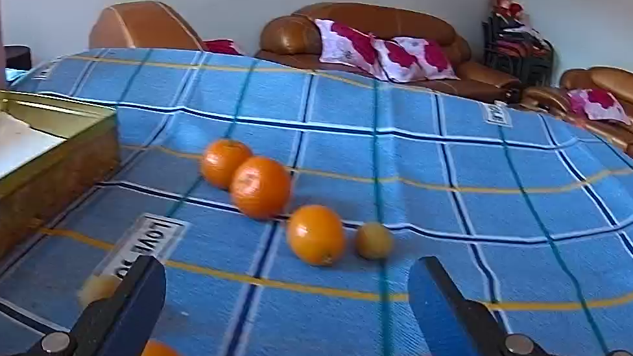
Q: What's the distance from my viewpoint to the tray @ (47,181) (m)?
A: 0.254
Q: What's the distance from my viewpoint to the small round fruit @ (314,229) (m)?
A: 0.246
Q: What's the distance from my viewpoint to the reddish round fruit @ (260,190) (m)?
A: 0.281
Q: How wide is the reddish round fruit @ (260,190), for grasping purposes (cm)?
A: 4.3
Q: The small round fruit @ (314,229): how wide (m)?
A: 0.036
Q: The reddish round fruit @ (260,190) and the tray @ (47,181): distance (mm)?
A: 158
